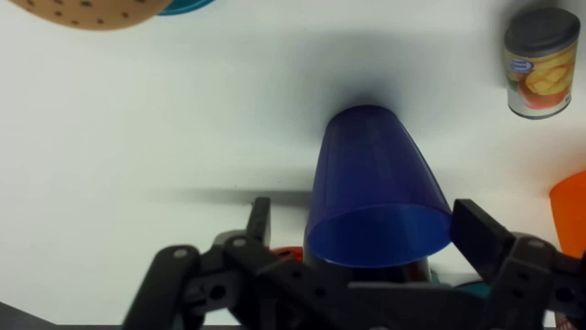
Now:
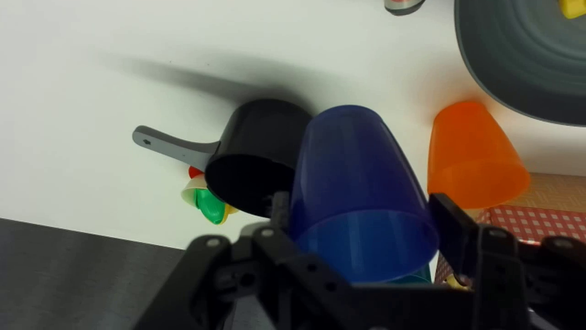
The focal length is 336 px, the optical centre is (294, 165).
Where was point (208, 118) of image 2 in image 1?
[278, 224]
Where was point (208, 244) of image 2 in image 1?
on the gripper
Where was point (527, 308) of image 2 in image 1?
on the gripper
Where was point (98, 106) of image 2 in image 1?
[156, 230]
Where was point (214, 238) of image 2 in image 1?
on the gripper
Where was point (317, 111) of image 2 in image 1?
hidden
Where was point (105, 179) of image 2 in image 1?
hidden
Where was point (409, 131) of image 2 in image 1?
[517, 204]
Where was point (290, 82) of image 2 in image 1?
hidden
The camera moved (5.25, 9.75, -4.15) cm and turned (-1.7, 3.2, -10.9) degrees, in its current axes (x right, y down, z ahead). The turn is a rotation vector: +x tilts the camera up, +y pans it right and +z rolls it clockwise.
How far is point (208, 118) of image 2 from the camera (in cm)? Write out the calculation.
Same point in image 1: (278, 224)
Lens distortion: small
Without the rotation = (278, 224) rotated by (1.7, -3.2, 10.9) degrees = (249, 208)
Disparity in y = 208 − 118 = 90 px
Pixels from centre = 208 − 165 = 43 px
Depth = (focal length × move down − pixels from centre × move ahead) ÷ disparity = (336 × 9.75 − 43 × (-4.15)) ÷ 90 = (3276 − (-178.45)) ÷ 90 = 3454.45 ÷ 90 = 38.4 cm
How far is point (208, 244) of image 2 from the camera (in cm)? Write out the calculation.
Same point in image 1: it moves with the camera, so can't triangulate
Depth by eye ≈ 11.1 cm
